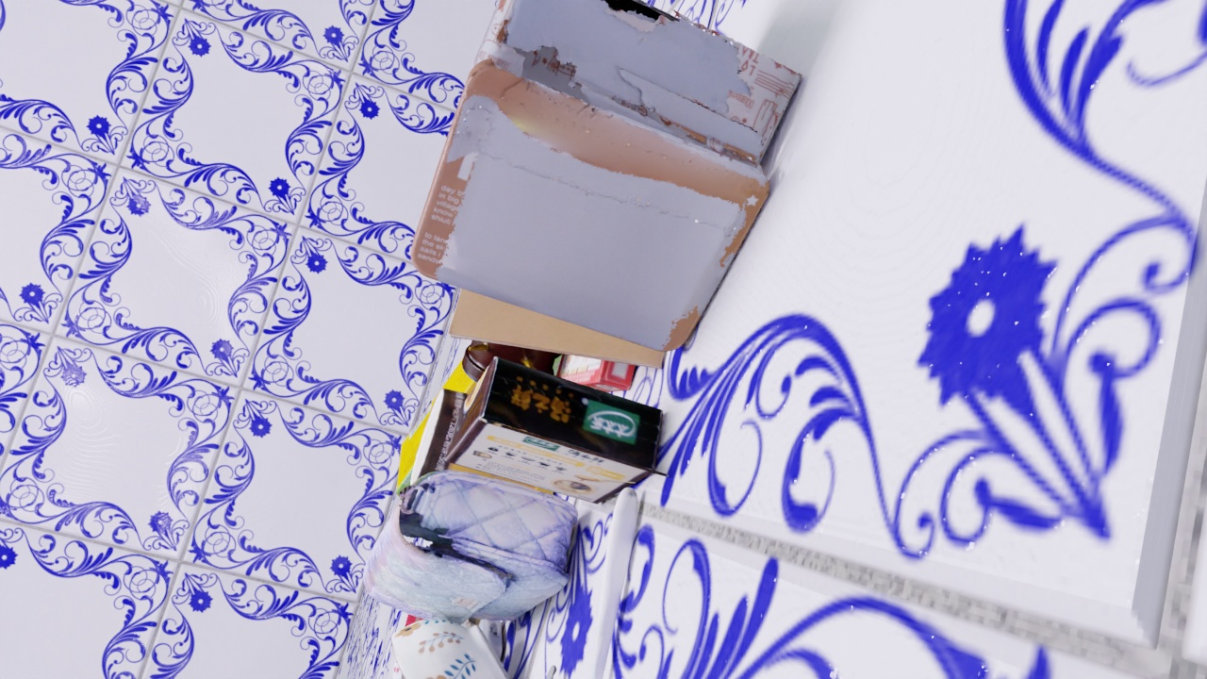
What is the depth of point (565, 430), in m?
0.520
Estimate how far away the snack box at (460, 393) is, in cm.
91.0
